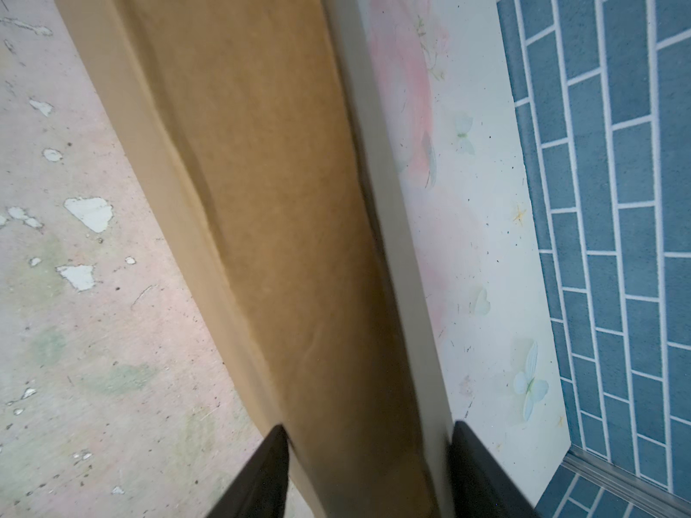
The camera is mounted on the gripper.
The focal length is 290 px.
[request] Report the depth value at the point at x=617, y=443.
[reply] ~18.9 inches
[request] Give an estimate of the distance between the point at x=460, y=428 and the point at x=639, y=244.
[reply] ~17.5 inches
[request] Which of the point at x=674, y=225 and the point at x=252, y=462 is the camera farther from?
[reply] the point at x=674, y=225
[request] depth check: the point at x=72, y=198 beyond the point at x=639, y=244? Reply YES or NO.
[reply] NO
[request] So how far away from us is the point at x=460, y=428 in this picture?
[reply] ~3.3 inches
